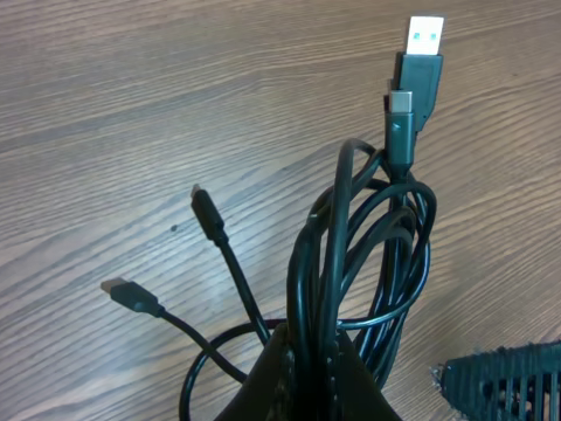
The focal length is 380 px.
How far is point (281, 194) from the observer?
0.375 meters

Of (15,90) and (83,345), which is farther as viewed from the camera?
(15,90)

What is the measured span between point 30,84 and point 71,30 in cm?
6.8

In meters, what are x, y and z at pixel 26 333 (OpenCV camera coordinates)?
(-0.191, 0.093, 0.306)

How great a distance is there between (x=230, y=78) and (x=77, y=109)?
145mm

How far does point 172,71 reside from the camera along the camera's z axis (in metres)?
0.390

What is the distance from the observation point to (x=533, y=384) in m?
0.132

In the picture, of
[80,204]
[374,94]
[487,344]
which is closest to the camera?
[80,204]

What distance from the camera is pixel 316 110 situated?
410 mm

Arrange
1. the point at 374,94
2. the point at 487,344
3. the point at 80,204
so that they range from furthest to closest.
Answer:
the point at 374,94, the point at 487,344, the point at 80,204

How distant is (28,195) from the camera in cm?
33.4

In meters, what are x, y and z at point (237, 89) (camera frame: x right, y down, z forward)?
(-0.043, -0.125, 0.398)

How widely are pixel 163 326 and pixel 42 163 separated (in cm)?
17.3

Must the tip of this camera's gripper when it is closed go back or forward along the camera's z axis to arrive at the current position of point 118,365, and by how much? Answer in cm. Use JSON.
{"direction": "forward", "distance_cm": 21.6}

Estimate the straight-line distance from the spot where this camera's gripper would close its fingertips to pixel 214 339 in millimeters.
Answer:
253

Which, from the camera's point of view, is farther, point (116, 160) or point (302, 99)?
point (302, 99)

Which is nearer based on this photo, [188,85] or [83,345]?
[83,345]

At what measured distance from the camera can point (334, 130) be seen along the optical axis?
40.7 centimetres

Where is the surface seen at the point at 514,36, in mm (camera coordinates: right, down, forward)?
(335, -249, 508)

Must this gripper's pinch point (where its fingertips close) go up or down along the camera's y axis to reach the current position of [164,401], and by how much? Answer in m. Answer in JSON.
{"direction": "down", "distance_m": 0.117}

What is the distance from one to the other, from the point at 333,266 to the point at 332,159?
31.6 centimetres

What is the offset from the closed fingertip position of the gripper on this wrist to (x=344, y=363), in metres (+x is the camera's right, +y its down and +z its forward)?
(0.003, -0.005, -0.024)

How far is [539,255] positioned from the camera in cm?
41.4

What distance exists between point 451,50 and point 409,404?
1.394 ft

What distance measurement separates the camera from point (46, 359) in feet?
0.996

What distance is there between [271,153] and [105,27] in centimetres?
20.4

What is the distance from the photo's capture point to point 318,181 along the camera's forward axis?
38.7cm
